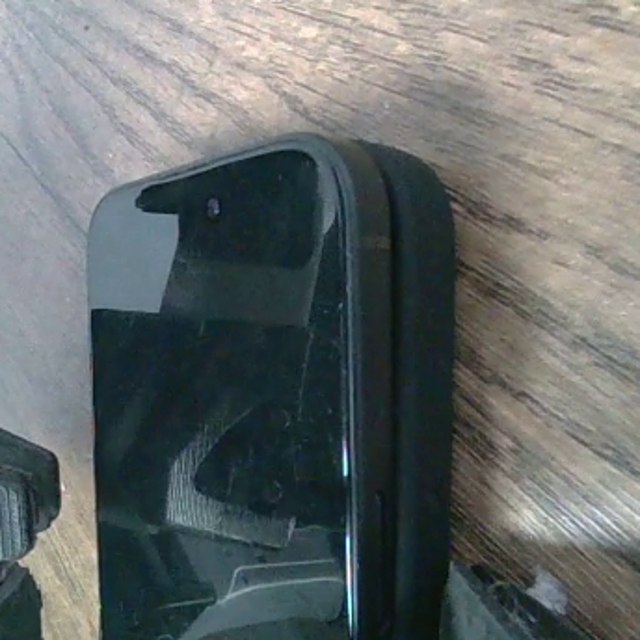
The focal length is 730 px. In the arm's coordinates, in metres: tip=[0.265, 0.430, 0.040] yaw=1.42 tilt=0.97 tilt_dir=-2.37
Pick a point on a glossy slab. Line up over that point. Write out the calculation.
Glossy slab: pixel (226, 460)
Where the gripper would land: (283, 598)
Error right in the image ≈ -0.011 m
Error up in the image ≈ 0.019 m
Image right, in the arm's axes = (cos(yaw), sin(yaw)) = (cos(1.42), sin(1.42)) = (0.150, 0.989)
Image up, in the arm's axes = (-sin(yaw), cos(yaw)) = (-0.989, 0.150)
Move = error right × image right + error up × image up = -0.011 × (0.150, 0.989) + 0.019 × (-0.989, 0.150) = (-0.020, -0.008) m
New position = tip + move = (0.265, 0.430) + (-0.020, -0.008) = (0.245, 0.422) m
Length of the move = √((-0.020)² + (-0.008)²) = 0.022 m
Already lined up (within 0.02 m)? 0.022 ≥ 0.02, so no
